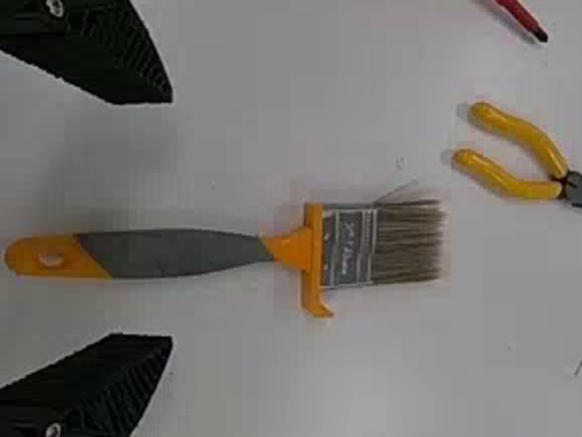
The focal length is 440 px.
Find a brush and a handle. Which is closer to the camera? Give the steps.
Brush: at (361, 246), depth ≈ 24.7 cm
Handle: at (504, 123), depth ≈ 28.3 cm
Compare the depths: 24.7 < 28.3
Closer: brush
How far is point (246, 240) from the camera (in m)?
0.220
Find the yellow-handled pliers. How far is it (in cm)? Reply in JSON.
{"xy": [568, 186], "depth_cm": 32.0}
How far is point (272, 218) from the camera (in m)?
0.241
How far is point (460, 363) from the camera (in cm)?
31.7
